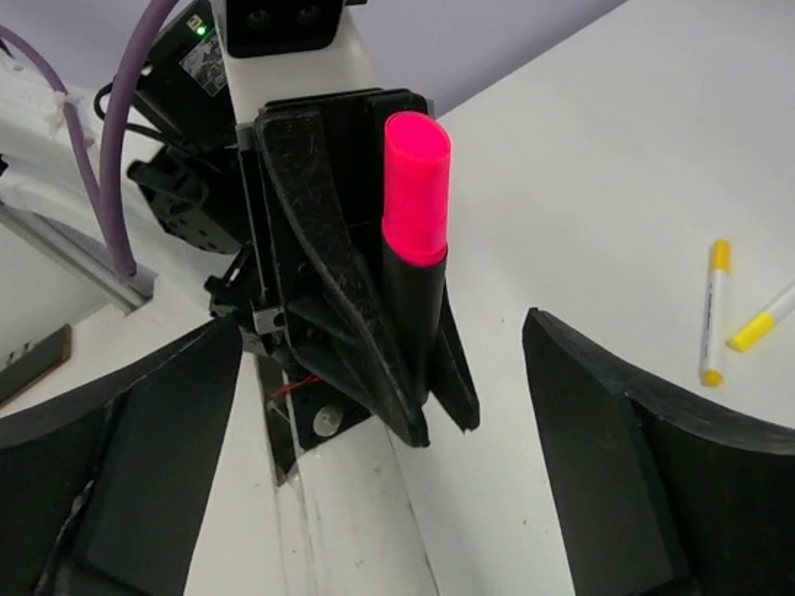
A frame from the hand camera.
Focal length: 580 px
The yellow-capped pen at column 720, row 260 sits 436 millimetres from the camera.
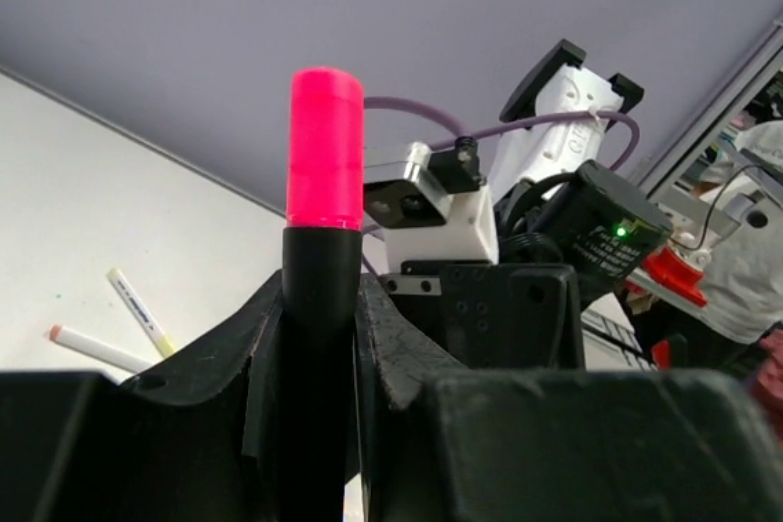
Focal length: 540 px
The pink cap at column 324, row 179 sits 118 millimetres from the camera.
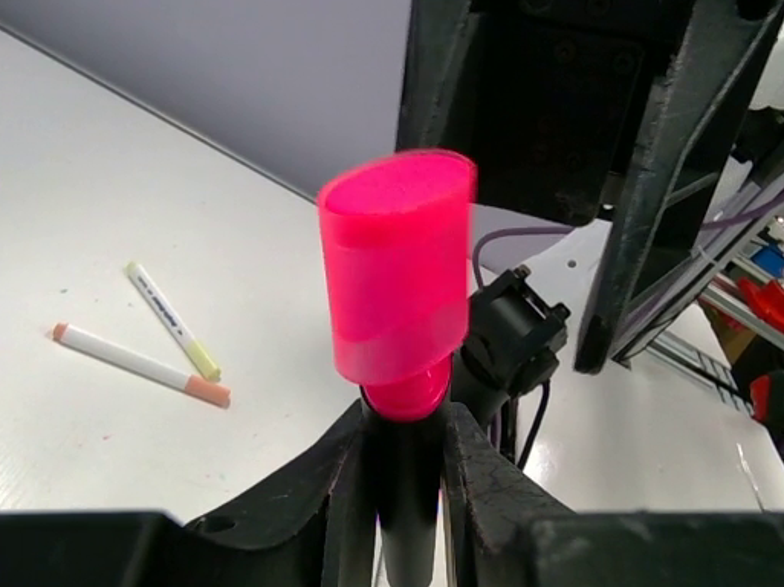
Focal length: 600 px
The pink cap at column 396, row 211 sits 80 millimetres from the camera.
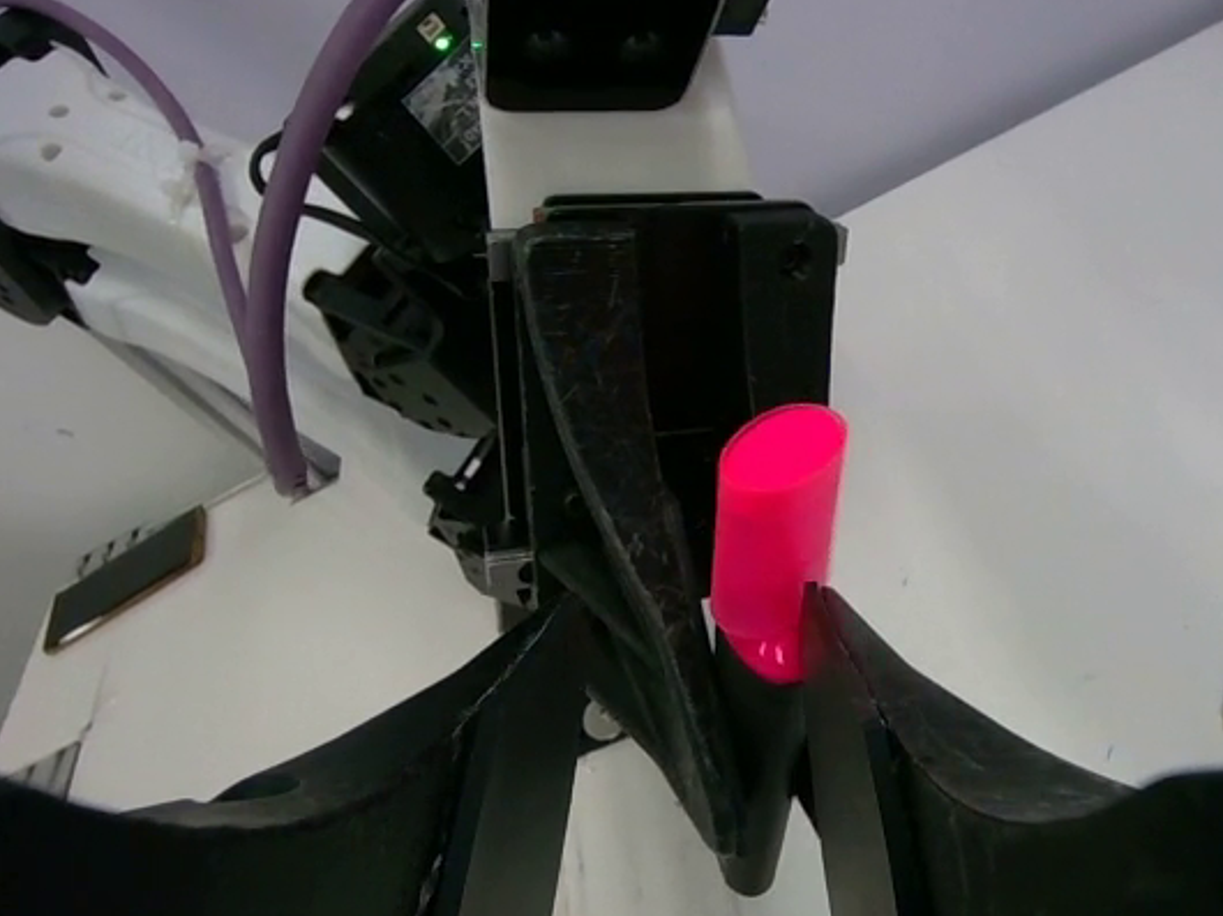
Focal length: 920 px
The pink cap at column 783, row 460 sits 135 millimetres from the camera.
